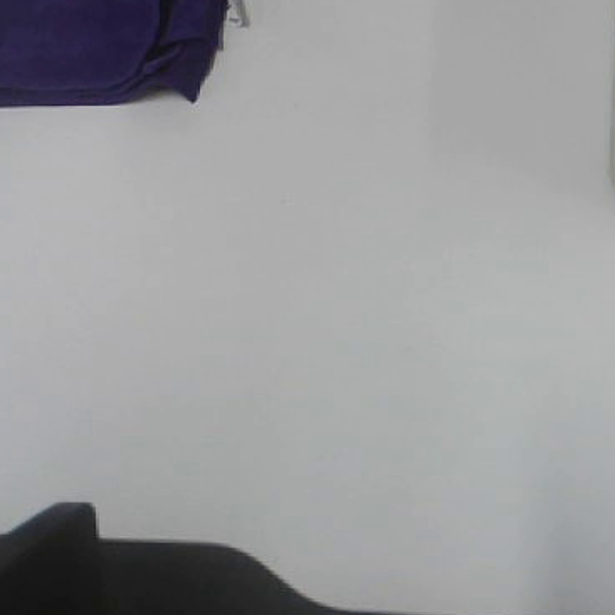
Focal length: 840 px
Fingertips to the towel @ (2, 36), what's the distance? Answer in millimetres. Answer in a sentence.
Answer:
That's about 436 millimeters.
